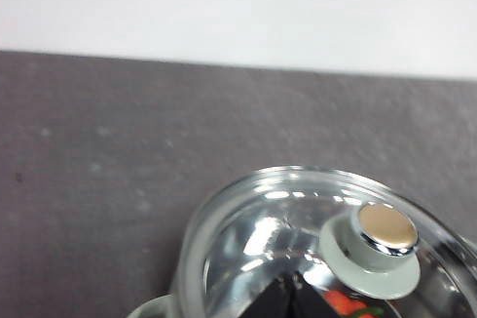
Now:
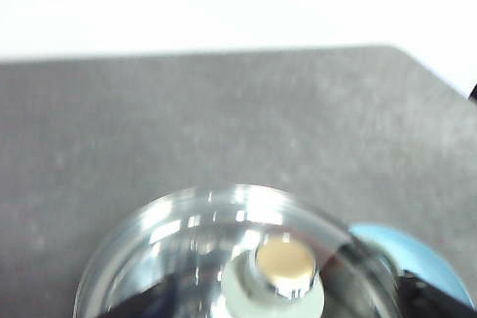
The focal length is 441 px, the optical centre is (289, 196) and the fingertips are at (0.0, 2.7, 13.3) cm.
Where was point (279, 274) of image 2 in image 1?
[380, 234]
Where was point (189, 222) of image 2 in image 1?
[293, 192]
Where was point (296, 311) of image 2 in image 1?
[390, 276]
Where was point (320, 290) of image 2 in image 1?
[416, 263]
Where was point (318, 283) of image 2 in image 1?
[415, 256]
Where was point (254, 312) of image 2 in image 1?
[350, 268]
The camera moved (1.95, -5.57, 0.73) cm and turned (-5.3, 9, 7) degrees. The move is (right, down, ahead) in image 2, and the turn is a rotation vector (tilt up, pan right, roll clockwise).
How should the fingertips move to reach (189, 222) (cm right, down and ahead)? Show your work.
In image 1: (293, 192)
Lens distortion: small
With the camera's turn undone = (293, 192) rotated by (5.3, -9, -7) degrees = (220, 155)
Parallax in y = 155 - 222 = -67 px
Pixels from centre = 155 - 196 = -41 px
Depth = (focal length × move down - pixels from centre × move ahead) / parallax = (441 × (-5.57) - (-41) × 0.73) / (-67) = (-2456.37 - (-29.93)) / (-67) = -2426.44 / (-67) = 36.2 cm
Right of the camera = (x - centre x) × depth / focal length = (189 - 289) × 36.2 / 441 = -8.2 cm
Down from the camera = (y - centre y) × depth / focal length = (222 - 196) × 36.2 / 441 = 2.1 cm
Offset = (right, down, depth) - fingertips = (-8.2, 2.1, 36.2) - (0.0, 2.7, 13.3) = (-8.2, -0.6, 22.9) cm
Between the fingers? no
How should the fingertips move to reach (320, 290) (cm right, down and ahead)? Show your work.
In image 1: (416, 263)
Lens distortion: small
With the camera's turn undone = (416, 263) rotated by (5.3, -9, -7) degrees = (347, 209)
Parallax in y = 209 - 290 = -81 px
Pixels from centre = 209 - 196 = 13 px
Depth = (focal length × move down - pixels from centre × move ahead) / parallax = (441 × (-5.57) - 13 × 0.73) / (-81) = (-2456.37 - 9.49) / (-81) = -2465.86 / (-81) = 30.4 cm
Right of the camera = (x - centre x) × depth / focal length = (320 - 289) × 30.4 / 441 = 2.1 cm
Down from the camera = (y - centre y) × depth / focal length = (290 - 196) × 30.4 / 441 = 6.5 cm
Offset = (right, down, depth) - fingertips = (2.1, 6.5, 30.4) - (0.0, 2.7, 13.3) = (2.1, 3.8, 17.1) cm
Between the fingers? no
